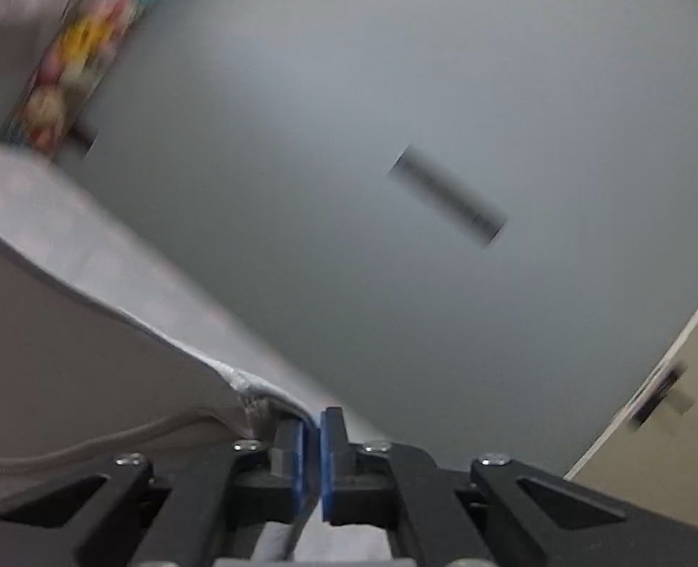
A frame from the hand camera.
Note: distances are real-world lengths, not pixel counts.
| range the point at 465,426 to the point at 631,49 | 1.51 m |
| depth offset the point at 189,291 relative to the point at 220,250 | -0.79 m |
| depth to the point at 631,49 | 1.65 m |
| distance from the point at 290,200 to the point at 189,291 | 0.83 m |
